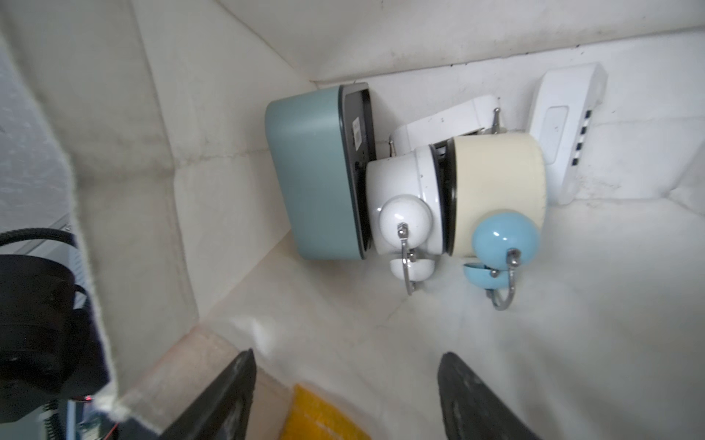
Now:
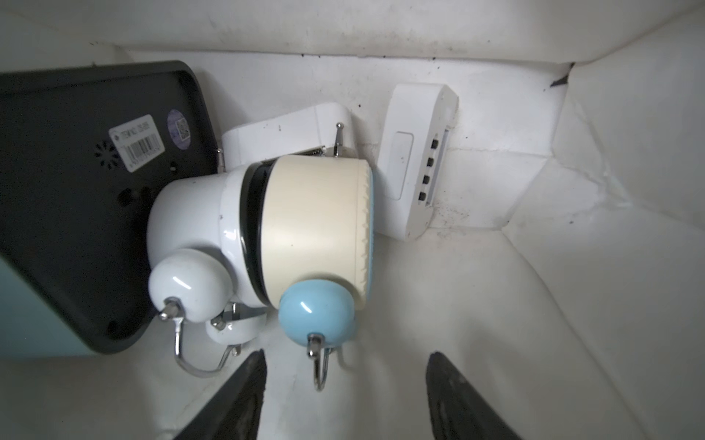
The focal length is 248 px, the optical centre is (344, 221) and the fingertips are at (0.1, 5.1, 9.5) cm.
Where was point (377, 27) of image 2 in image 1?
[528, 29]
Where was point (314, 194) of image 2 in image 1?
[497, 154]
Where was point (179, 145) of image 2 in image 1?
[364, 140]
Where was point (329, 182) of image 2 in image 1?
[506, 146]
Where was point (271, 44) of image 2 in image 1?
[429, 61]
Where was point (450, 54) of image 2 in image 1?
[597, 38]
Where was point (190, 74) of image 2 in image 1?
[368, 91]
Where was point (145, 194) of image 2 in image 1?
[361, 167]
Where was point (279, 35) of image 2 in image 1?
[439, 53]
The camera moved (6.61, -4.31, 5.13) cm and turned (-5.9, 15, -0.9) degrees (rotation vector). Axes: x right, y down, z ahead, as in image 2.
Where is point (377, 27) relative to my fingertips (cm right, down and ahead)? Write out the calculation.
Same point in image 1: (528, 29)
Lens distortion: small
With the camera's turn undone = (528, 29) rotated by (5.9, -15, 0.9) degrees = (455, 20)
Disparity in x = 455 - 377 = 78 px
Pixels from centre = 455 - 344 = 111 px
Depth = (focal length · move right - pixels from centre · move ahead) / disparity = (248 · 6.61 - 111 · 5.13) / 78 = (1639.28 - 569.43) / 78 = 1069.85 / 78 = 13.7 cm
Right of the camera ≈ 1.9 cm
Down from the camera ≈ -10.0 cm
From the fingertips = (right, down, depth) - fingertips = (1.9, -10.0, 13.7) - (0.1, 5.1, 9.5) = (1.8, -15.1, 4.2) cm
Between the fingers? no
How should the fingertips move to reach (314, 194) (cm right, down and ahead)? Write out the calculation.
Same point in image 1: (497, 154)
Lens distortion: small
With the camera's turn undone = (497, 154) rotated by (5.9, -15, 0.9) degrees = (422, 137)
Disparity in x = 422 - 314 = 108 px
Pixels from centre = 422 - 344 = 78 px
Depth = (focal length · move right - pixels from centre · move ahead) / disparity = (248 · 6.61 - 78 · 5.13) / 108 = (1639.28 - 400.14) / 108 = 1239.14 / 108 = 11.5 cm
Right of the camera ≈ -1.4 cm
Down from the camera ≈ -1.1 cm
From the fingertips = (right, down, depth) - fingertips = (-1.4, -1.1, 11.5) - (0.1, 5.1, 9.5) = (-1.5, -6.2, 2.0) cm
Between the fingers? no
